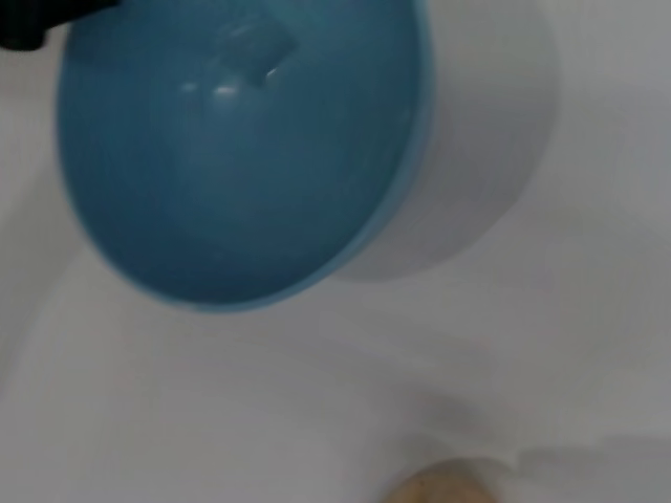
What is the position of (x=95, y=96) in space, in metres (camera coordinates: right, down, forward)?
(-0.108, -0.068, 0.280)

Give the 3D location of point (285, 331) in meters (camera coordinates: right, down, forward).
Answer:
(-0.026, 0.036, 0.293)

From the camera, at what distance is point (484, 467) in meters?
0.246

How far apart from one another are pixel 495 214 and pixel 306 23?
12.3 cm

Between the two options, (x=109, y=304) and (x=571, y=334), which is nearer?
(x=571, y=334)

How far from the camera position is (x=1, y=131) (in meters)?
0.410

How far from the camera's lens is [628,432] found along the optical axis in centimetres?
22.9

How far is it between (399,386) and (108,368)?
158 millimetres

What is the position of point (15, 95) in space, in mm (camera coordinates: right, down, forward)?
(-211, -101, 413)

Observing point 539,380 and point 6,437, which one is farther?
point 6,437

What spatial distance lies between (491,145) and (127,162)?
16.1cm

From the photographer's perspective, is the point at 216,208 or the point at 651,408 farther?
the point at 216,208

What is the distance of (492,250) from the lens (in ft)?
0.867

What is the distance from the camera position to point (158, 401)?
31.1 cm

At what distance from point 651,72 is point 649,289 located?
8.9 cm

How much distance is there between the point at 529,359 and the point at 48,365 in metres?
0.251

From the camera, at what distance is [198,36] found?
29.9 cm

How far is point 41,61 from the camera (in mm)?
411

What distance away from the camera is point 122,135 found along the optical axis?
28.6cm

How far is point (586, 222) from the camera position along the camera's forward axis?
0.252 meters

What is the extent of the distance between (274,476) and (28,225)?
21.7 cm
